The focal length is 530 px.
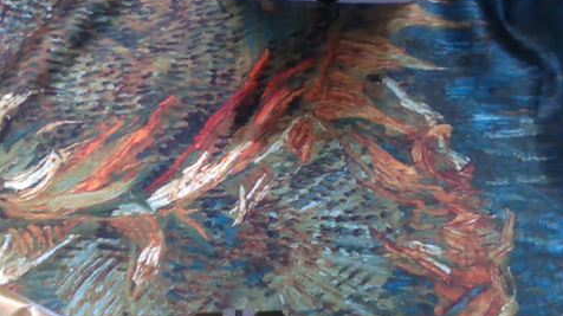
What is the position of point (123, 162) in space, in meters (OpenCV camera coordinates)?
(-0.127, 0.004, 0.423)

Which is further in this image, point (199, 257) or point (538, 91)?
point (538, 91)

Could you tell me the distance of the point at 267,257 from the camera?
1.363 ft

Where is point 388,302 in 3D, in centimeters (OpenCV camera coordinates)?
(8.2, 11.1, 41.5)

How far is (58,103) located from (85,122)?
0.028m

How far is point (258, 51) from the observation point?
17.93 inches

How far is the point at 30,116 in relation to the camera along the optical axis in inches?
16.71

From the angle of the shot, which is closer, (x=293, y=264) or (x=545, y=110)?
(x=293, y=264)

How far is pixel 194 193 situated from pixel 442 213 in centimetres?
19.8

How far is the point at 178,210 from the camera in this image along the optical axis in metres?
0.418

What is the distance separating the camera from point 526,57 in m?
0.459

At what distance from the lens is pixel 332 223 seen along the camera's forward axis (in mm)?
425

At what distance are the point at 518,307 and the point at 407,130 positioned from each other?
0.524 feet

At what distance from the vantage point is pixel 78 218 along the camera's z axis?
410 millimetres

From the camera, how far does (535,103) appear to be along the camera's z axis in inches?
17.94

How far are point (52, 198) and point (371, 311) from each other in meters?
0.264

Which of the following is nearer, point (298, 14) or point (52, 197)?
point (52, 197)

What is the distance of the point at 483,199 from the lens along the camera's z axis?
1.440 feet

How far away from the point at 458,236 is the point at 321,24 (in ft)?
0.683

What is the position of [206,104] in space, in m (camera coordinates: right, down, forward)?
(-0.062, -0.044, 0.440)

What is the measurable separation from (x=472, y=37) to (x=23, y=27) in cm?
37.9
